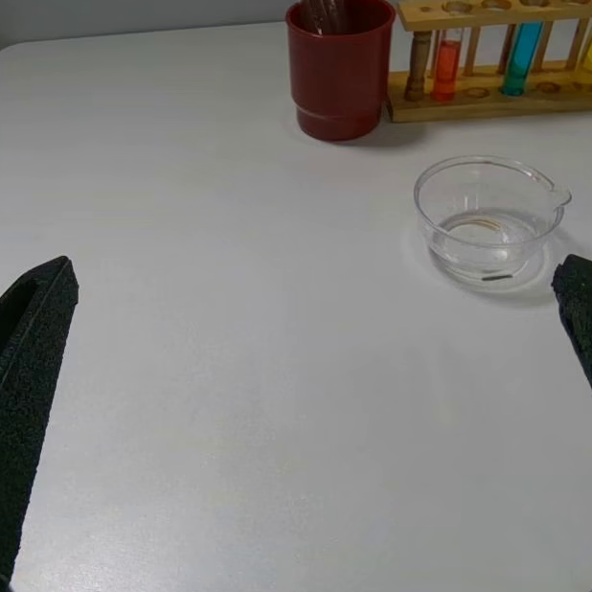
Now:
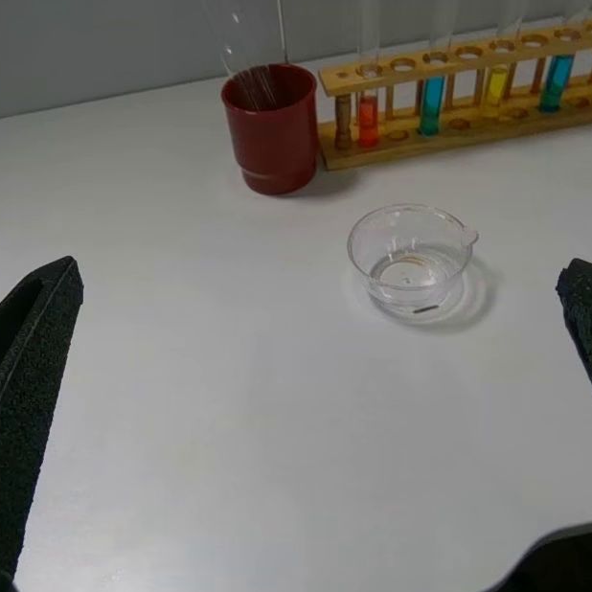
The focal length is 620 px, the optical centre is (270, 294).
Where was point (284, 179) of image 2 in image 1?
[346, 122]
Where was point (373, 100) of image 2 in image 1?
[455, 45]
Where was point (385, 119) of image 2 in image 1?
[464, 75]
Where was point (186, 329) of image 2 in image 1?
[215, 269]
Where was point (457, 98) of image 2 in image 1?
[548, 60]
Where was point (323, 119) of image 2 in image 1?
[395, 66]
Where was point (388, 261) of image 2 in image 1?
[457, 221]
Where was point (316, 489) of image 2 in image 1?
[351, 465]
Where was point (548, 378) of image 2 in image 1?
out of view
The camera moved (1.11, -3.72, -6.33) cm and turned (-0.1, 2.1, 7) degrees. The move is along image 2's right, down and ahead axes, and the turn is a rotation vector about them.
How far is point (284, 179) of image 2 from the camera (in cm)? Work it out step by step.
Match in image 1: (346, 122)
Lens distortion: small
With the camera's turn undone = (346, 122) rotated by (0.1, -2.1, -7) degrees = (302, 115)
Parallax in y = 115 - 179 = -64 px
Pixels from centre = 115 - 294 = -179 px
Depth = (focal length * move down - pixels from centre * move ahead) / parallax = (620 * (-3.72) - (-179) * (-6.33)) / (-64) = (-2306.4 - 1133.07) / (-64) = -3439.47 / (-64) = 53.7 cm
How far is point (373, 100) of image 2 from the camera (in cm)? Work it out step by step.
Match in image 1: (455, 45)
Lens distortion: small
With the camera's turn undone = (455, 45) rotated by (0.1, -2.1, -7) degrees = (399, 27)
Parallax in y = 27 - 100 = -73 px
Pixels from centre = 27 - 294 = -267 px
Depth = (focal length * move down - pixels from centre * move ahead) / parallax = (620 * (-3.72) - (-267) * (-6.33)) / (-73) = (-2306.4 - 1690.11) / (-73) = -3996.51 / (-73) = 54.7 cm
